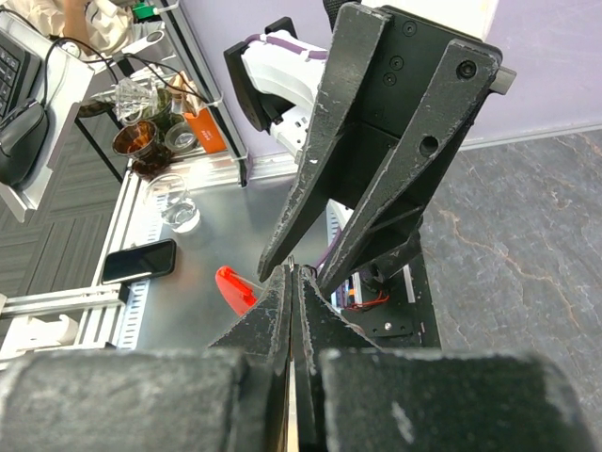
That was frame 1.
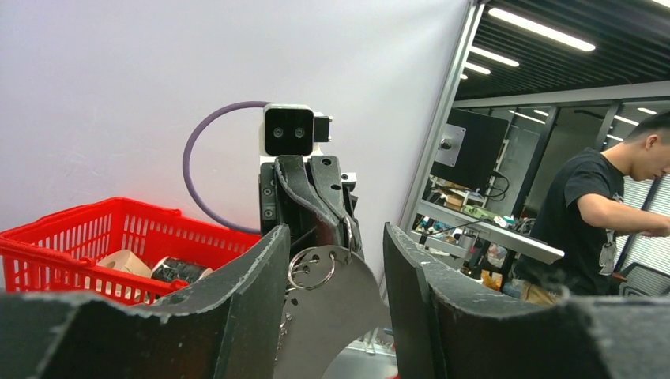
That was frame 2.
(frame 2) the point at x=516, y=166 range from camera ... 5.435 m
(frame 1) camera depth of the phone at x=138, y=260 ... 0.768 m
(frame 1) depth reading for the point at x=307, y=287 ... 0.119 m
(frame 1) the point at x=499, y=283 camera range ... 0.610 m
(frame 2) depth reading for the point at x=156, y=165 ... 0.809 m
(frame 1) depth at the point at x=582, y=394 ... 0.508 m
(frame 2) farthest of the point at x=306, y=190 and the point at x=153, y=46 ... The point at x=153, y=46
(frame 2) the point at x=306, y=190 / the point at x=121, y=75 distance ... 0.749 m
